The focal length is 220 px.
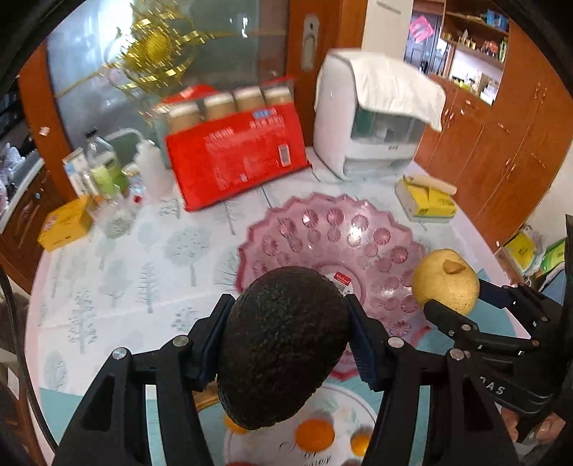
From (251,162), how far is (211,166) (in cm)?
7.9

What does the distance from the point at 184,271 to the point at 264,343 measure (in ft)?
0.983

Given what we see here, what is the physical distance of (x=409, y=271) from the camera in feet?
0.961

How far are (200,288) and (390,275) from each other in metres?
0.291

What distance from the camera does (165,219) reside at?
39.3cm

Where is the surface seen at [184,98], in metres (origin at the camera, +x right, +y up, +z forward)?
(-0.181, 0.260, 0.303)

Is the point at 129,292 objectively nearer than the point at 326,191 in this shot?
Yes

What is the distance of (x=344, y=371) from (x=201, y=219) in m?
0.348

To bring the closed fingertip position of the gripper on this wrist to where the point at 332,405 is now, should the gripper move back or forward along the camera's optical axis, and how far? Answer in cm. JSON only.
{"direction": "forward", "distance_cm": 8.9}

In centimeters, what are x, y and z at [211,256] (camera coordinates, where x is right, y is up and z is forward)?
(-12.2, -2.2, 34.8)

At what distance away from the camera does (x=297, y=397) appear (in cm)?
6.9

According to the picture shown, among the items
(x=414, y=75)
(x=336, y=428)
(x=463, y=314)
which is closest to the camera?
(x=463, y=314)

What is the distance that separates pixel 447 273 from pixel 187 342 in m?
0.188

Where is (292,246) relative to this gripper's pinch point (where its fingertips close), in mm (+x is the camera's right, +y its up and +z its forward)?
(11, 30, 208)

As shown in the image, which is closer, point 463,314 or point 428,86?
point 463,314

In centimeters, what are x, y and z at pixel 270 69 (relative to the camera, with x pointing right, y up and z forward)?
(-3.7, 42.5, 41.4)

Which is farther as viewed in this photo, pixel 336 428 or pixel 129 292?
pixel 129 292

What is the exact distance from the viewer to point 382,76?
29.0cm

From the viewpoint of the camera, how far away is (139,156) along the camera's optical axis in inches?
13.95

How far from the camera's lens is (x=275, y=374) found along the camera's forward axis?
0.066 m

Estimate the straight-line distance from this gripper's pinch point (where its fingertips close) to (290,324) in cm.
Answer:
5.6

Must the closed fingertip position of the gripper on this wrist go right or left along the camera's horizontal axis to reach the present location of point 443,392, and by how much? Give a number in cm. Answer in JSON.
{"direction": "right", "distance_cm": 5.5}

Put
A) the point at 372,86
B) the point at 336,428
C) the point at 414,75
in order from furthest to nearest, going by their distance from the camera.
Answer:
the point at 414,75 > the point at 372,86 > the point at 336,428

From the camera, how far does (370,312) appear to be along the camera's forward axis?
11.48 inches

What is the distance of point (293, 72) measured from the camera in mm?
416

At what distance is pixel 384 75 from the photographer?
291 millimetres

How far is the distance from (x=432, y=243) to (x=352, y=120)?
298 millimetres
